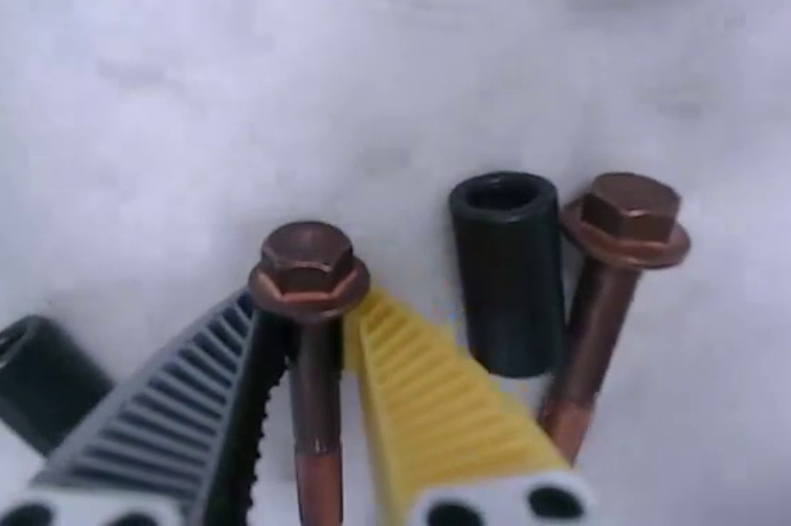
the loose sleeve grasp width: 0.017 m
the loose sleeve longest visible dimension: 0.038 m
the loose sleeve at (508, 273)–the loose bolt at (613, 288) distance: 0.022 m
